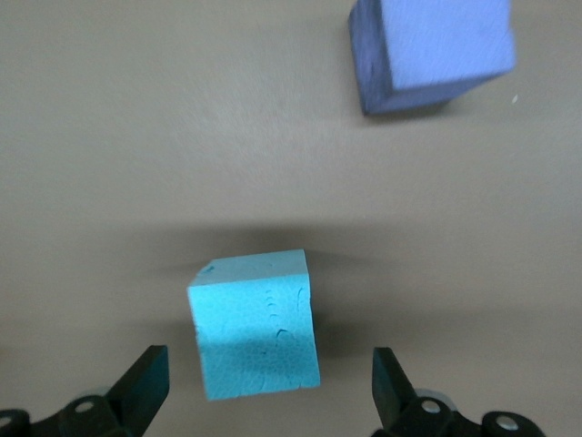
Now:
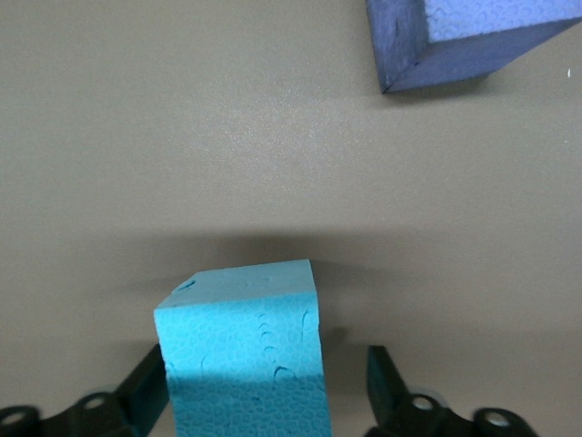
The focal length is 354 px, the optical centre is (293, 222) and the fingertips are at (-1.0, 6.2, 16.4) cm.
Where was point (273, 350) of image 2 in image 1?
[276, 317]
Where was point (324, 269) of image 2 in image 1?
[315, 257]
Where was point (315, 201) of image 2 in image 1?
[308, 202]
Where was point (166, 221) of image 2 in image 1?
[186, 218]
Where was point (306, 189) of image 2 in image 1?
[301, 193]
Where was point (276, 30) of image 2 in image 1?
[277, 63]
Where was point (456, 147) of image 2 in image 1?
[424, 158]
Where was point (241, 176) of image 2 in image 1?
[248, 181]
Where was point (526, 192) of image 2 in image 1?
[481, 195]
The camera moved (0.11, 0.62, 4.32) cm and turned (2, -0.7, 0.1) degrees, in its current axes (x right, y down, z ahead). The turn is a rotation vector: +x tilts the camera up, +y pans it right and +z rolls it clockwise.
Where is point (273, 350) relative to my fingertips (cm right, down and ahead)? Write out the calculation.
Match in image 1: (276, 317)
Lens distortion: small
Without the rotation = (276, 317) rotated by (-2, 0.7, -0.1) degrees = (280, 330)
Parallax in y = 330 − 350 = -20 px
Pixels from centre = 330 − 222 = 108 px
Depth = (focal length × move down − pixels from centre × move ahead) ÷ parallax = (354 × 0.62 − 108 × 4.32) ÷ (-20) = (219.48 − 466.56) ÷ (-20) = -247.08 ÷ (-20) = 12.4 cm
Right of the camera = (x − centre x) × depth ÷ focal length = (273 − 293) × 12.4 ÷ 354 = -0.7 cm
Down from the camera = (y − centre y) × depth ÷ focal length = (350 − 222) × 12.4 ÷ 354 = 4.5 cm
From the fingertips = (right, down, depth) − fingertips = (-0.7, 4.5, 12.4) − (-1.0, 6.2, 16.4) = (0.3, -1.7, -4.0) cm
Between the fingers? no
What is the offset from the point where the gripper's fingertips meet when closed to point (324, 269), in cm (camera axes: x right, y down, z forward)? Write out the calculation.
Match in image 1: (315, 257)
Lens distortion: small
Without the rotation = (315, 257) rotated by (-2, 0.7, -0.1) degrees = (320, 270)
Parallax in x = 320 − 324 = -4 px, too small to triangulate
Depth by eye ≈ 18.6 cm
Right of the camera = (x − centre x) × depth ÷ focal length = (324 − 293) × 18.6 ÷ 354 = 1.6 cm
Down from the camera = (y − centre y) × depth ÷ focal length = (269 − 222) × 18.6 ÷ 354 = 2.5 cm
From the fingertips = (right, down, depth) − fingertips = (1.6, 2.5, 18.6) − (-1.0, 6.2, 16.4) = (2.6, -3.7, 2.2) cm
Between the fingers? no
